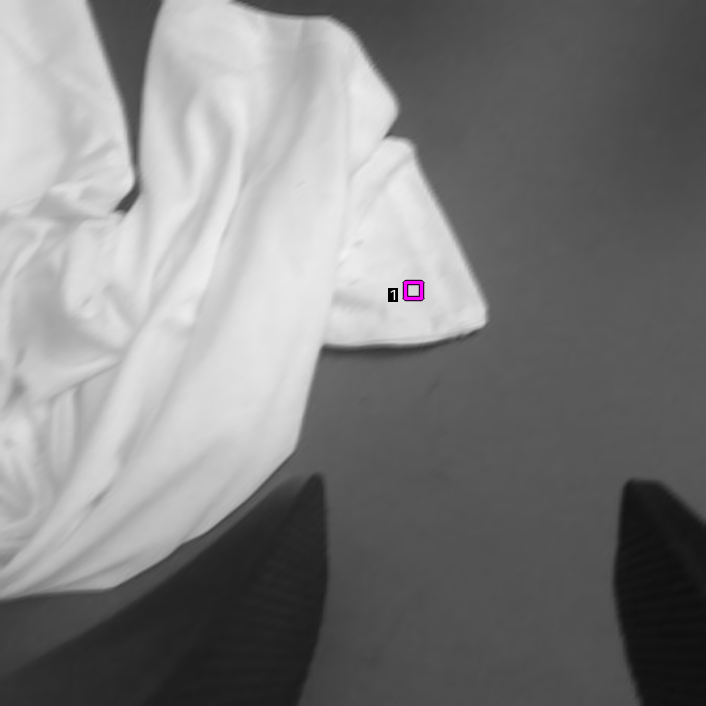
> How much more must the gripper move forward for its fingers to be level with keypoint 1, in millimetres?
~276 mm
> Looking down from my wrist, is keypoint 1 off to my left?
yes
